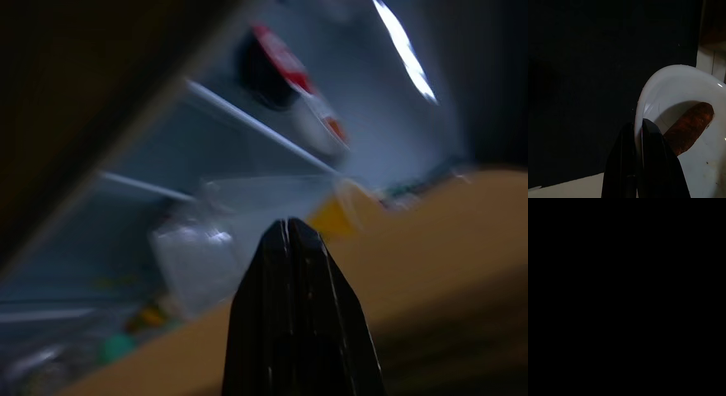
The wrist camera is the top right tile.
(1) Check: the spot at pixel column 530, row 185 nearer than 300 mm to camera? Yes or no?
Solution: No.
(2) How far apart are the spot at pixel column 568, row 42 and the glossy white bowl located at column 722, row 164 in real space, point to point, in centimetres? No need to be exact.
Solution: Roughly 52 cm.
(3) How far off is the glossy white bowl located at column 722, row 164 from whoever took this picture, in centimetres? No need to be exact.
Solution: Roughly 17 cm.
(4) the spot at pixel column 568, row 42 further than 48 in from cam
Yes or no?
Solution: No.
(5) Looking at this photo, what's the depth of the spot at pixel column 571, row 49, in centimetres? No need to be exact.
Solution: Roughly 54 cm.
